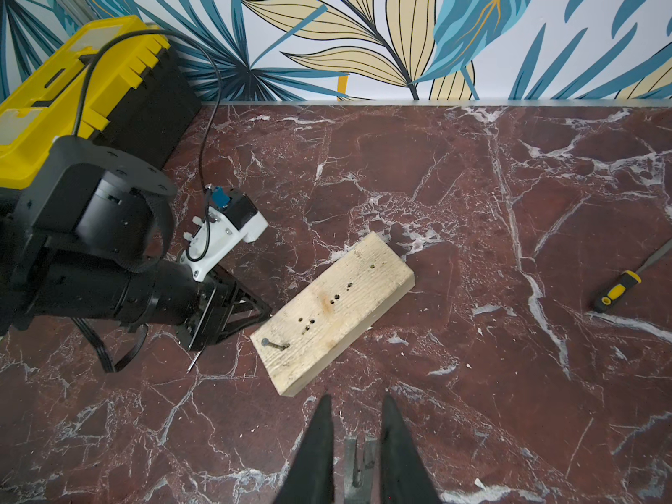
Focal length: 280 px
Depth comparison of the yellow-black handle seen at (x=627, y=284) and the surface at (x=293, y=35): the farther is the surface at (x=293, y=35).
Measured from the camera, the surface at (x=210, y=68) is 64cm away.
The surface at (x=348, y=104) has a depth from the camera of 56cm.
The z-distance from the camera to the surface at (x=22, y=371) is 48cm.
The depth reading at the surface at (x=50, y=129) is 45cm.
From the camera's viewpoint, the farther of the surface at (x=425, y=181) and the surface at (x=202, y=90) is the surface at (x=202, y=90).
